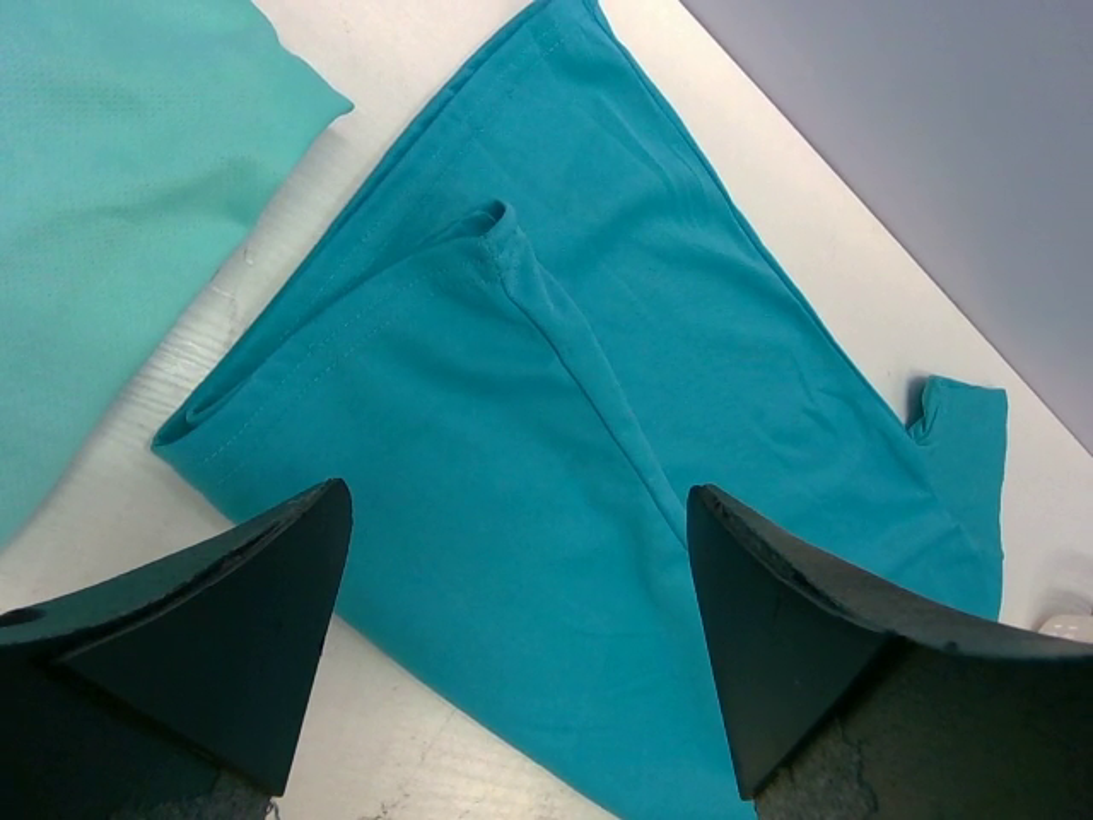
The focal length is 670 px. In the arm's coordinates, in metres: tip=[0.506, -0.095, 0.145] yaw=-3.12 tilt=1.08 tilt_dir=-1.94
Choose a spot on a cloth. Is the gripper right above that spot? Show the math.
Cloth: pixel (521, 598)
Where the gripper would land: (340, 480)
Offset right in the picture ≈ 0.082 m
Offset up in the picture ≈ -0.052 m
Picture right, in the arm's axes = (cos(yaw), sin(yaw)) = (cos(-3.12), sin(-3.12)) = (-1.000, -0.022)
Picture up, in the arm's axes = (-sin(yaw), cos(yaw)) = (0.022, -1.000)
Move = offset right × picture right + offset up × picture up = 0.082 × (-1.000, -0.022) + (-0.052) × (0.022, -1.000) = (-0.083, 0.050) m
Target = tip + move = (0.506, -0.095) + (-0.083, 0.050) = (0.423, -0.045) m
Length of the move = √((-0.083)² + 0.050²) = 0.097 m
Lined up (within 0.02 m)? 0.097 ≥ 0.02, so no
